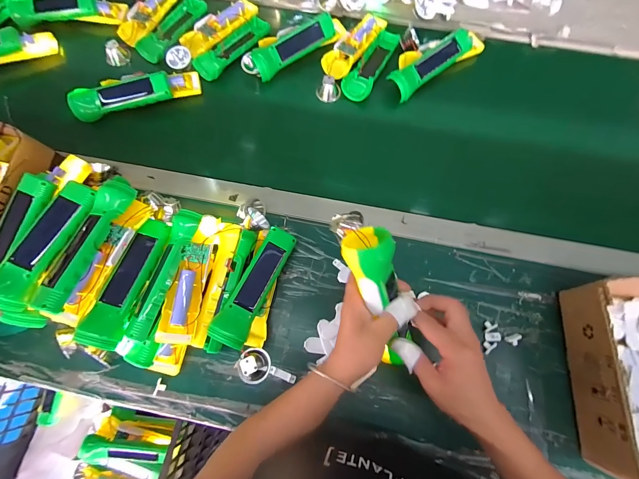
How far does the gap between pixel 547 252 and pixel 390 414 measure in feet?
1.043

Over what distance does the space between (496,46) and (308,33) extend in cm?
35.8

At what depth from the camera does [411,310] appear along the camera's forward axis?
0.306 m

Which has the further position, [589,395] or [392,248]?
[589,395]

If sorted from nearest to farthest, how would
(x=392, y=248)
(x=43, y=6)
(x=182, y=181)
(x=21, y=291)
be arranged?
(x=392, y=248), (x=21, y=291), (x=182, y=181), (x=43, y=6)

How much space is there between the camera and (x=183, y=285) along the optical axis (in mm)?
357

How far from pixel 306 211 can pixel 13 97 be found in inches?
25.20

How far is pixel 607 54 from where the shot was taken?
54.7 cm

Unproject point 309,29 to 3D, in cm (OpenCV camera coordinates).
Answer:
(-1.8, -38.5, 53.4)

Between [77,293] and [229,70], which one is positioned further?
[229,70]

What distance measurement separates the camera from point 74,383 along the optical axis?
389 millimetres

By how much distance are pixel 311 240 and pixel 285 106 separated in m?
0.345

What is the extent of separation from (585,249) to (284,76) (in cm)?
58.4

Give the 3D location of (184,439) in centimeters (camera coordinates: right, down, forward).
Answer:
(-28.0, 41.3, 60.4)

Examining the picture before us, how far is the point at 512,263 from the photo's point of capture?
425mm

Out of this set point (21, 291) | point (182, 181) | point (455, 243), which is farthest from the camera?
point (182, 181)

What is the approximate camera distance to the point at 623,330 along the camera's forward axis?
385 mm

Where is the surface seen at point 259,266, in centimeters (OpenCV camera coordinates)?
(-8.1, 3.6, 39.1)

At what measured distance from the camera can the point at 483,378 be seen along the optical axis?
281mm

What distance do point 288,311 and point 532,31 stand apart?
681mm

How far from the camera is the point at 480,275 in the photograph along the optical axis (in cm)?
43.0

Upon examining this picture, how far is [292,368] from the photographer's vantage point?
400 mm
